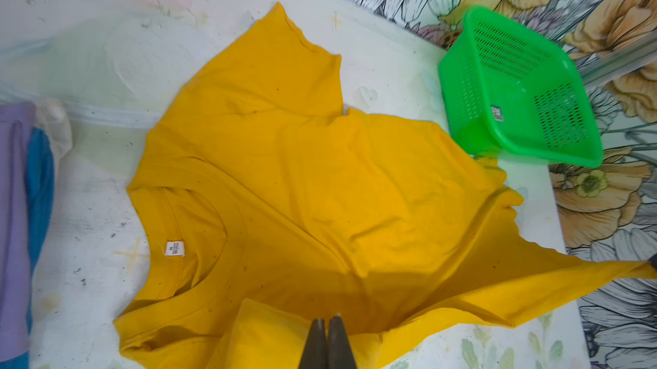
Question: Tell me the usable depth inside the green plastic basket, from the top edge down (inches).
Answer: 3.6

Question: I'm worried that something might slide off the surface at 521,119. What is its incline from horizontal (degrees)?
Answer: 2

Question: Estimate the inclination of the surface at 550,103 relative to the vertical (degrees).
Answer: 7

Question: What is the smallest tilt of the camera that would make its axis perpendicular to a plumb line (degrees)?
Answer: 60

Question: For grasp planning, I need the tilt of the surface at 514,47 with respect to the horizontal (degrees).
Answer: 78

